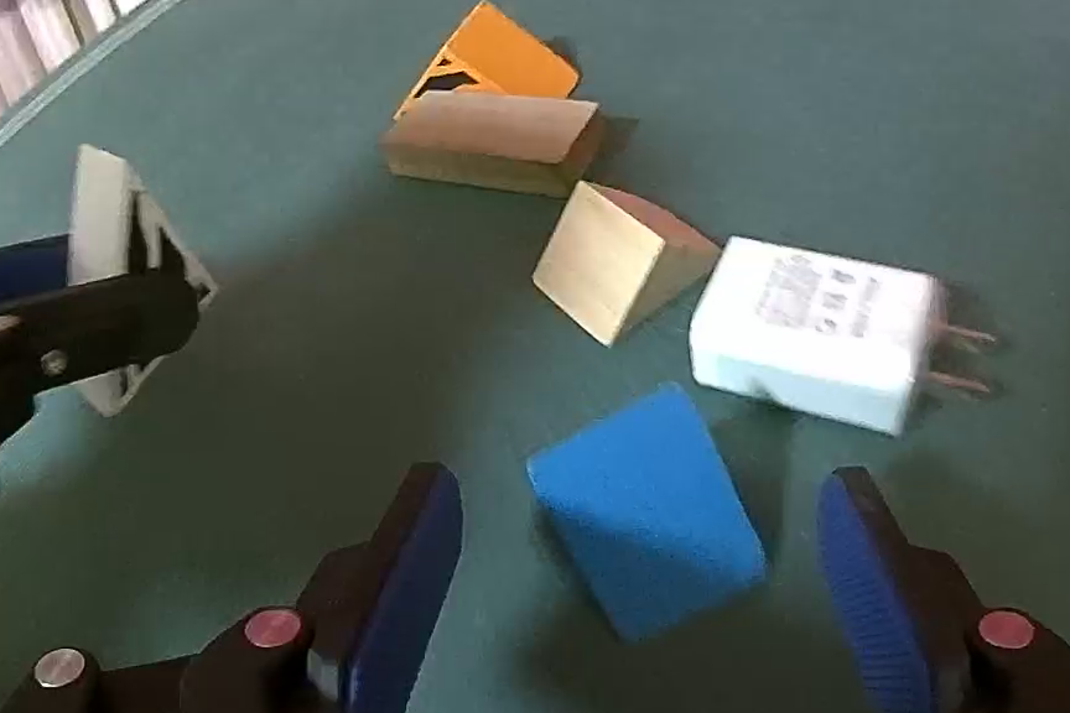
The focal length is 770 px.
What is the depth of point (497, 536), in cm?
13.8
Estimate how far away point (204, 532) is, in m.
0.142
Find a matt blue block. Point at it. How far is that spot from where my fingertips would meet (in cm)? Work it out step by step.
Where the fingertips would meet: pixel (641, 488), depth ≈ 12.9 cm
Matt blue block: pixel (643, 504), depth ≈ 12.1 cm
Ahead = object depth - fingertip depth = 12.1 - 12.9 = -0.8 cm
Right of the fingertips ≈ 0.0 cm
Down from the fingertips ≈ 0.0 cm
Straight-line distance = sqrt(ahead^2 + right^2 + down^2) = sqrt((-0.8)^2 + 0.0^2 + 0.0^2) = 0.8 cm
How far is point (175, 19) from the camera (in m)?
0.360
